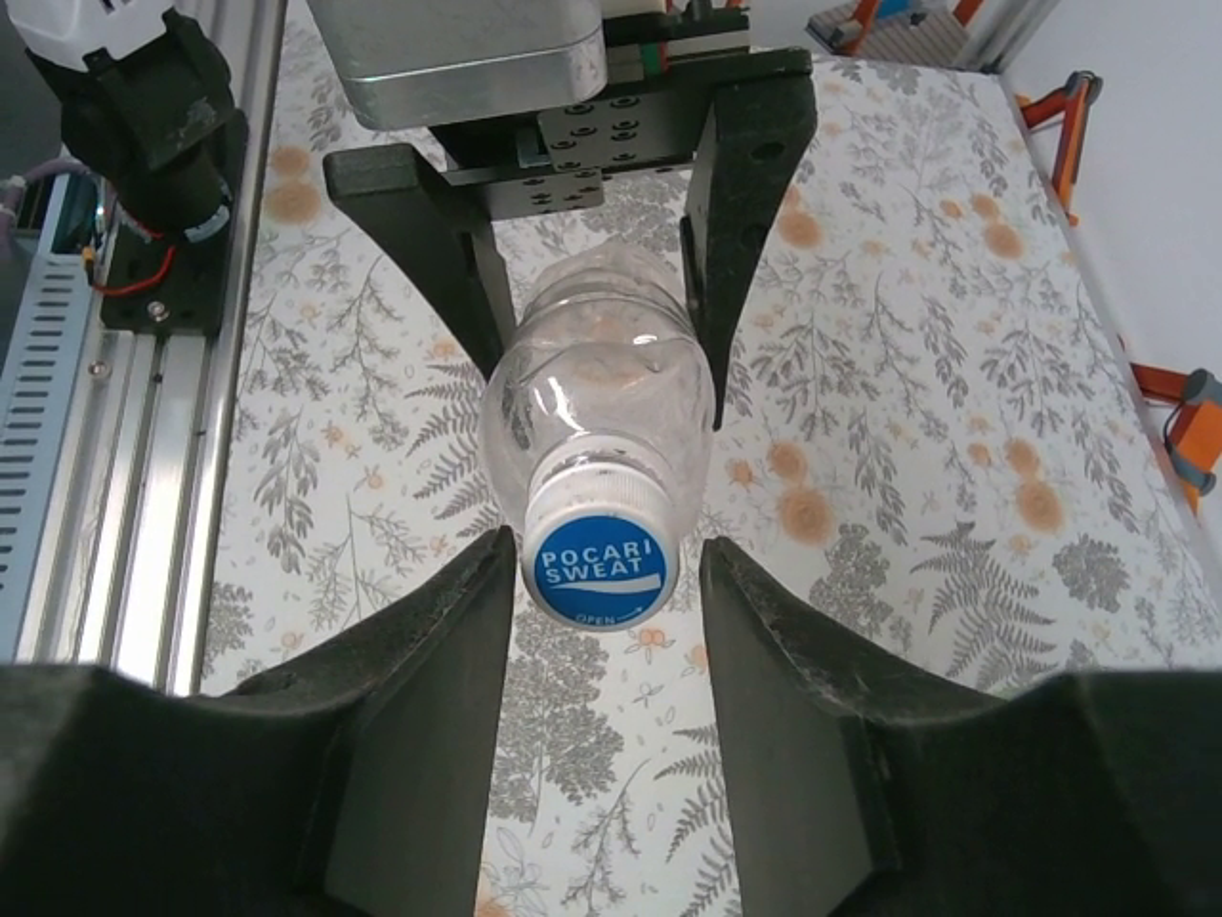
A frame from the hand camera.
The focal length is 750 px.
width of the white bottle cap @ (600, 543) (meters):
0.028
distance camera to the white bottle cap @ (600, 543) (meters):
0.136
